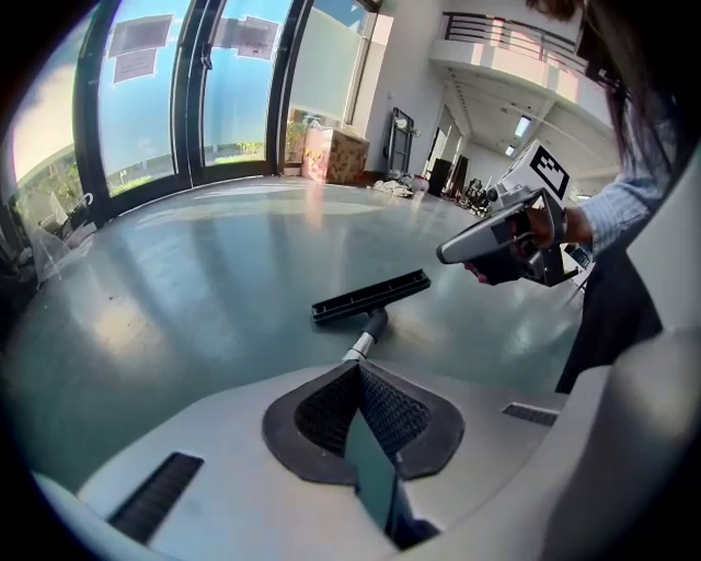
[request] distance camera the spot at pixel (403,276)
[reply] It's about 363 millimeters away.
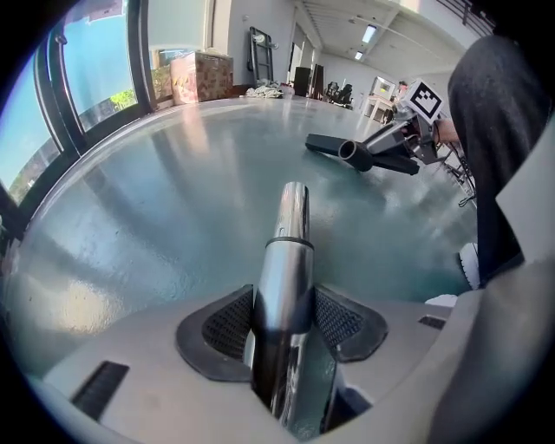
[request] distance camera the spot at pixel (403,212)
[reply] It's about 220 millimeters away.
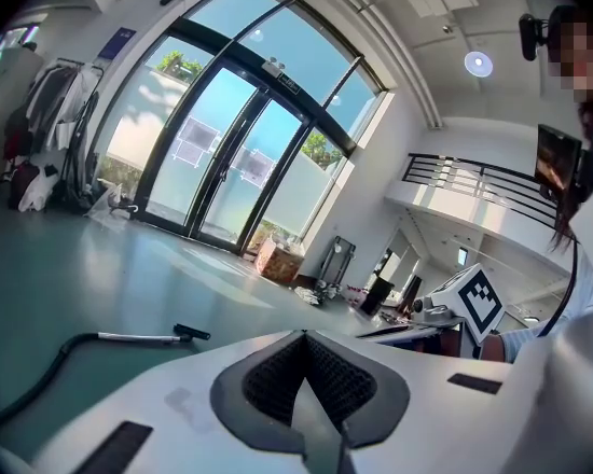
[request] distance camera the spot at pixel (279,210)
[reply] It's about 2691 millimeters away.
